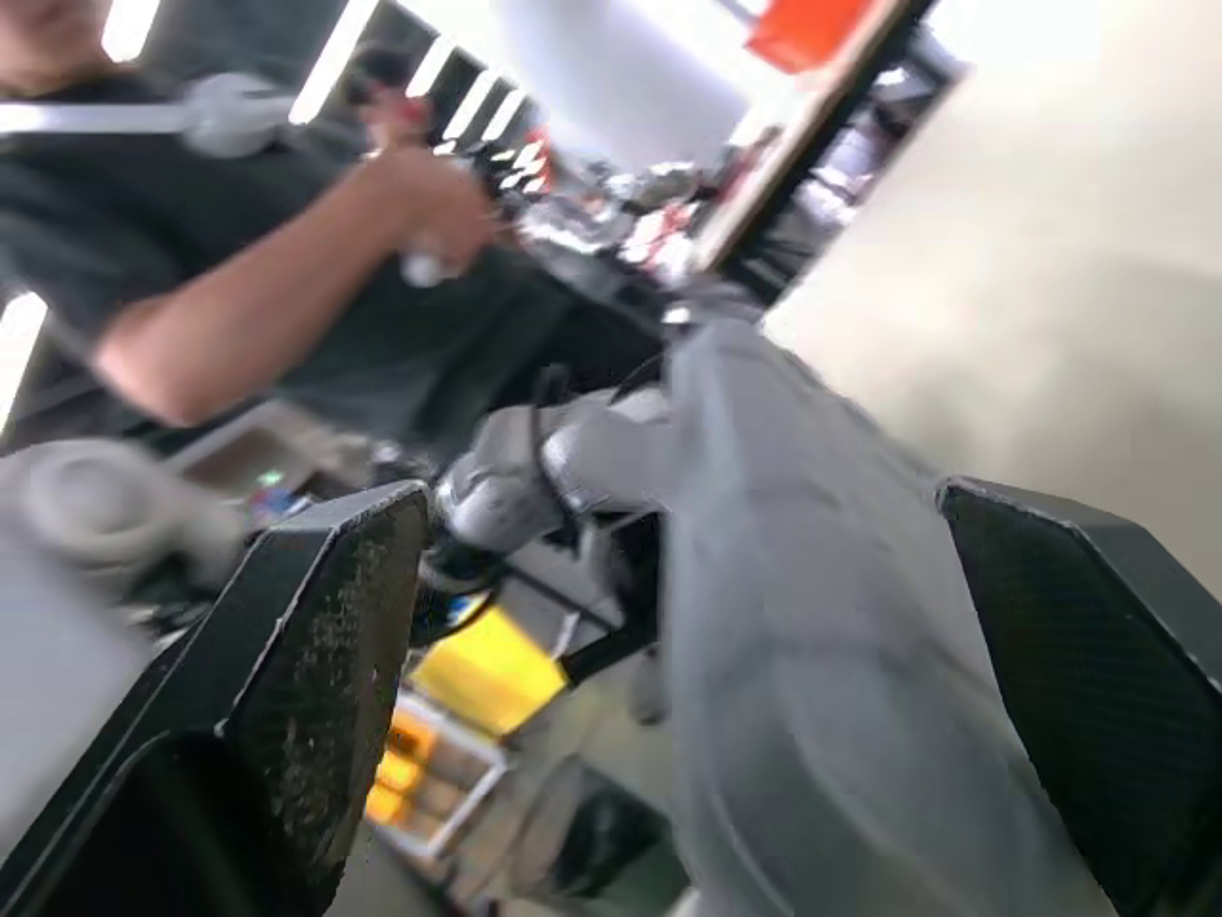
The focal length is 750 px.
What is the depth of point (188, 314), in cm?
63.9
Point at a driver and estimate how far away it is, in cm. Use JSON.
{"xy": [210, 285], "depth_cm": 64.4}
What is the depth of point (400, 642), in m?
0.09
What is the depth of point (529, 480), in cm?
37.9
